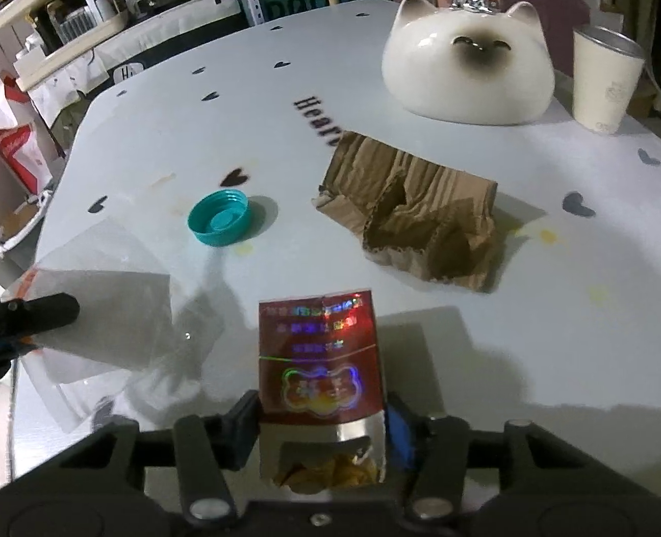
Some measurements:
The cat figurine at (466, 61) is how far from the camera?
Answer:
About 10.8 inches
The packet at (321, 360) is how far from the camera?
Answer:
About 5.2 inches
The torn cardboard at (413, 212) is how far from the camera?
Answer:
About 8.9 inches
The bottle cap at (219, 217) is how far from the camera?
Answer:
About 11.1 inches
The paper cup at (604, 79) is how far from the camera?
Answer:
About 9.8 inches
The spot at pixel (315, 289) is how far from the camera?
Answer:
About 9.0 inches
